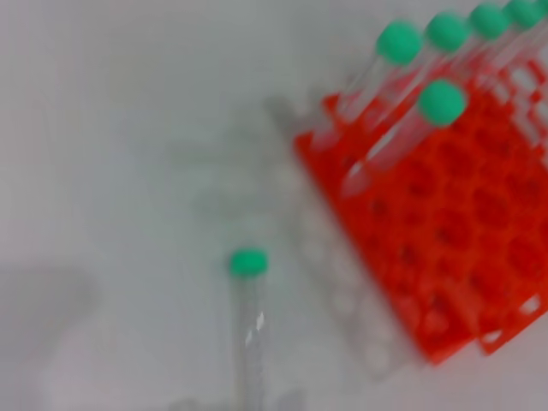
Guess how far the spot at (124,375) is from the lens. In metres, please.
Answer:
~0.266 m
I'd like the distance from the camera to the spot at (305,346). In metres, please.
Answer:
~0.309 m
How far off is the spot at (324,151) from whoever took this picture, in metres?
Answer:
~0.344 m
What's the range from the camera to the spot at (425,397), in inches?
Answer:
~12.8 in
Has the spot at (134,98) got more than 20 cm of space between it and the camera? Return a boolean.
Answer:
True
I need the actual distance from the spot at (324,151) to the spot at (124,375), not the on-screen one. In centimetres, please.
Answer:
~18.2 cm
